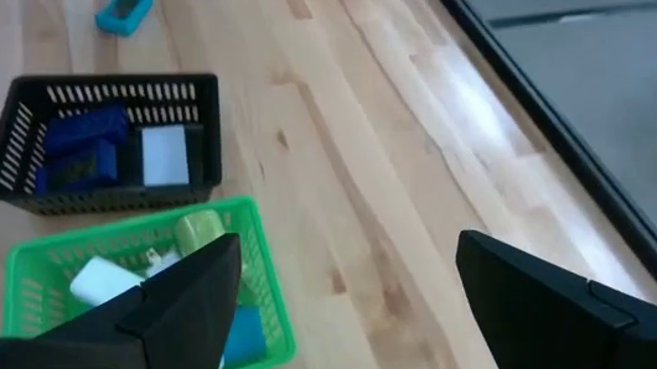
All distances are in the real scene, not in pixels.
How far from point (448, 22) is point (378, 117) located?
203 mm

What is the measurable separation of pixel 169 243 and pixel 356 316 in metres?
0.148

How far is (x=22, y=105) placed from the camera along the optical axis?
306mm

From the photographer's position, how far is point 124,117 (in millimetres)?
342

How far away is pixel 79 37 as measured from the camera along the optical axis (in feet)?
1.350

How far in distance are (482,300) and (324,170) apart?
0.283 metres

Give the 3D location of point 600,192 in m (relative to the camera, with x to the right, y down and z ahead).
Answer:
(0.269, 0.008, 0.400)

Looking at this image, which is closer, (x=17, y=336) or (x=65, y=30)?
(x=17, y=336)

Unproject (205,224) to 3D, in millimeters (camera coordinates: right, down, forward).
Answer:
(-80, 26, 260)

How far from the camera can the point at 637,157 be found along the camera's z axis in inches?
68.47

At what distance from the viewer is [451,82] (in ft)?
1.519

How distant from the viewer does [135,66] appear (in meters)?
0.402

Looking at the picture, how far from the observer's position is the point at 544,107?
1.451 feet

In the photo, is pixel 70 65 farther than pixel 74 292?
Yes

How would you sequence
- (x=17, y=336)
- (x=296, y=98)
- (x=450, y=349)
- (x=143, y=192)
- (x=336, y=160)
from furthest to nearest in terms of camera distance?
(x=296, y=98) > (x=336, y=160) > (x=450, y=349) > (x=143, y=192) > (x=17, y=336)

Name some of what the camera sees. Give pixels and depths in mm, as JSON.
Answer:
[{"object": "black basket", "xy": [101, 139], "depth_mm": 312}, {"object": "green basket", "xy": [41, 280], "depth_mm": 254}]

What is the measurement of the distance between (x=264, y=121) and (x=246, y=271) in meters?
0.161

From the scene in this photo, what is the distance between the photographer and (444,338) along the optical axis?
12.19 inches
